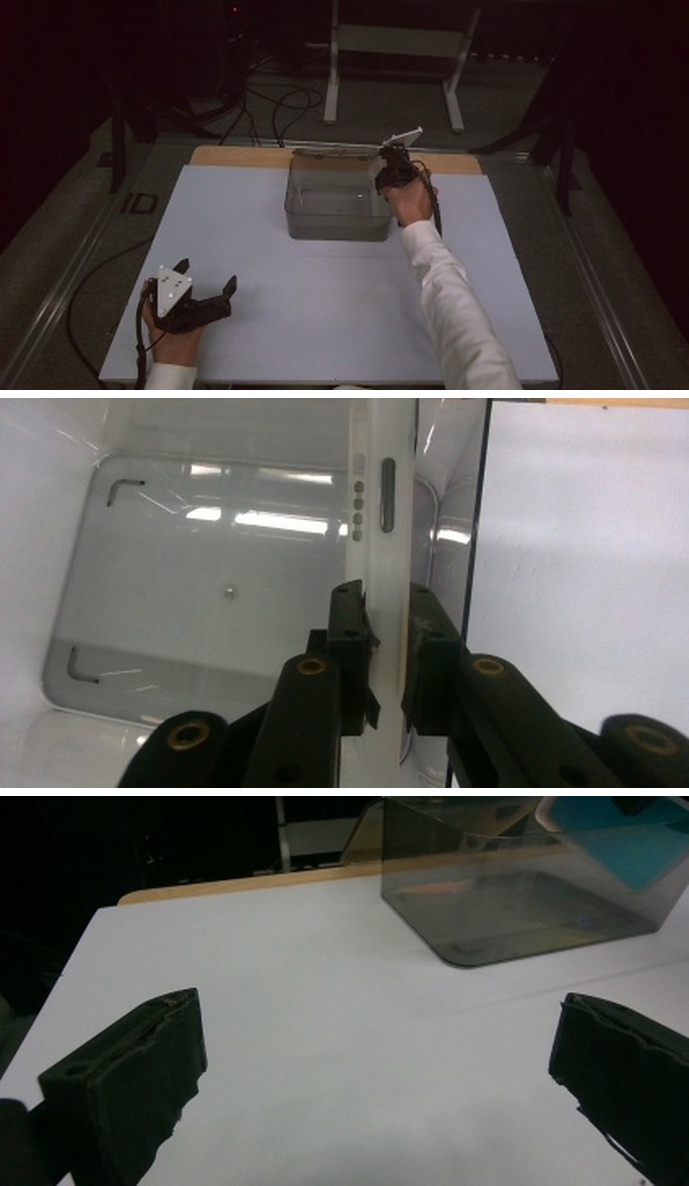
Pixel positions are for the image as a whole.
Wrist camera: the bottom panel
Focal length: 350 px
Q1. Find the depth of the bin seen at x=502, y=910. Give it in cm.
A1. about 24.4cm

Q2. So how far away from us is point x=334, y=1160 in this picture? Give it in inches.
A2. about 6.2in

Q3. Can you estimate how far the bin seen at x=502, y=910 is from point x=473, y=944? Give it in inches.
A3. about 1.2in

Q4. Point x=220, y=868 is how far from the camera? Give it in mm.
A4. about 1617mm

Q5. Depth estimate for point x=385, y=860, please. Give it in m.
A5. about 0.344m

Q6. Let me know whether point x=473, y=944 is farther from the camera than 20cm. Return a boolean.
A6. true

